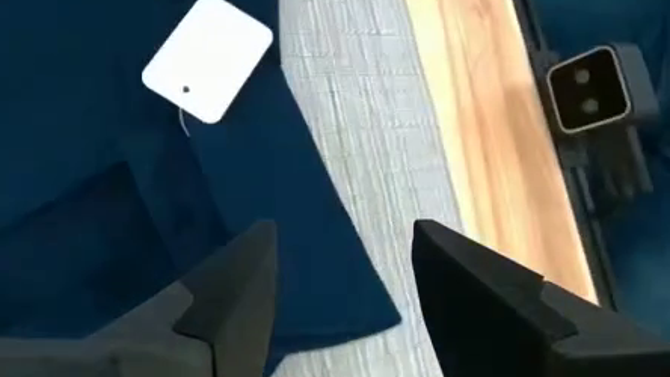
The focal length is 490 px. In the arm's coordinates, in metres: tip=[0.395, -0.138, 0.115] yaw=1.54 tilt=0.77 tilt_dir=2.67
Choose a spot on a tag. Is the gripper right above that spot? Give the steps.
Tag: at (207, 55)
Spot straight below the gripper: (225, 285)
Error right in the image ≈ -0.019 m
Error up in the image ≈ 0.095 m
Image right, in the arm's axes = (cos(yaw), sin(yaw)) = (cos(1.54), sin(1.54)) = (0.031, 1.000)
Image up, in the arm's axes = (-sin(yaw), cos(yaw)) = (-1.000, 0.031)
Move = error right × image right + error up × image up = -0.019 × (0.031, 1.000) + 0.095 × (-1.000, 0.031) = (-0.096, -0.016) m
Target = tip + move = (0.395, -0.138) + (-0.096, -0.016) = (0.299, -0.154) m
Length of the move = √((-0.096)² + (-0.016)²) = 0.097 m
Lined up (within 0.02 m)? 0.097 ≥ 0.02, so no
